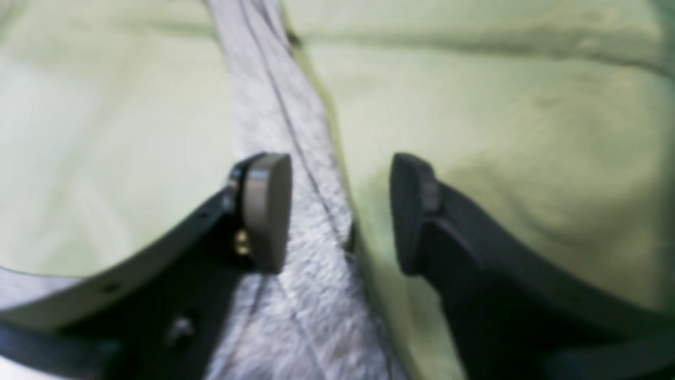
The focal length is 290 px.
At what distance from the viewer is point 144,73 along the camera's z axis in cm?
22.4

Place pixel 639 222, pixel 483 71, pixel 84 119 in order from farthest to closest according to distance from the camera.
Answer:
pixel 84 119 > pixel 483 71 > pixel 639 222

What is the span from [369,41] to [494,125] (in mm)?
93

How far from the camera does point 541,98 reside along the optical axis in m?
0.149

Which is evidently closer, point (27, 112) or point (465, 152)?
point (465, 152)

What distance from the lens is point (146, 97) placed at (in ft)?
0.706

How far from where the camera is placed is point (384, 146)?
0.159m

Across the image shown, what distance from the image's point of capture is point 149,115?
20.9 cm

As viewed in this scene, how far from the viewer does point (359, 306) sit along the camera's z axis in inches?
4.94

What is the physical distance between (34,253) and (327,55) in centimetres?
24.2

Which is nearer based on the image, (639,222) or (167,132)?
(639,222)

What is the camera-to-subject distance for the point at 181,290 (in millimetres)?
66

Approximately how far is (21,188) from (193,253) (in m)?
0.261

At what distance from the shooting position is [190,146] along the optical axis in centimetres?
19.2

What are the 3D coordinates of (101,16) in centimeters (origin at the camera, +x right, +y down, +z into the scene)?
(-21.8, -16.0, 26.2)

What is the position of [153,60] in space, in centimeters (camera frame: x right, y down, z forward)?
(-14.6, -10.2, 22.7)

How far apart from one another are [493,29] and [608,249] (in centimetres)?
13.0

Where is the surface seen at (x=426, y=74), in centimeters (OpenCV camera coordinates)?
(5.1, -6.7, 16.8)

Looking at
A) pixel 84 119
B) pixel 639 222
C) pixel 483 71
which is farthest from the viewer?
pixel 84 119

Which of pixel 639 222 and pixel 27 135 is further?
pixel 27 135

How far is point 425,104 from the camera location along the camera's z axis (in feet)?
0.530

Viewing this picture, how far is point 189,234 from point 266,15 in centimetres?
19.7

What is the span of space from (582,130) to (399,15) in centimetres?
12.5
